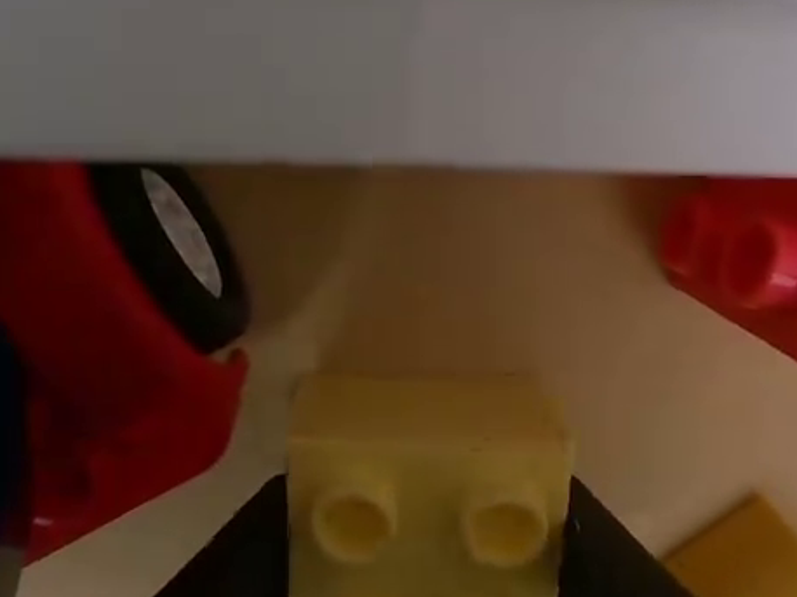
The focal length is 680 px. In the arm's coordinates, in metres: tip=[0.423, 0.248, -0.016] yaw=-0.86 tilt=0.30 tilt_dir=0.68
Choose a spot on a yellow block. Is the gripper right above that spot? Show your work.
Yellow block: pixel (430, 510)
Going straight down, the gripper lands at: (418, 512)
Error right in the image ≈ 0.001 m
Error up in the image ≈ 0.009 m
Image right, in the arm's axes = (cos(yaw), sin(yaw)) = (cos(-0.86), sin(-0.86)) = (0.652, -0.758)
Image up, in the arm's axes = (-sin(yaw), cos(yaw)) = (0.758, 0.652)
Move = error right · image right + error up · image up = 0.001 · (0.652, -0.758) + 0.009 · (0.758, 0.652) = (0.007, 0.005) m
New position = tip + move = (0.423, 0.248) + (0.007, 0.005) = (0.430, 0.253) m
Distance to move = √(0.007² + 0.005²) = 0.009 m
Lined up (within 0.02 m)? 0.009 < 0.02, so yes
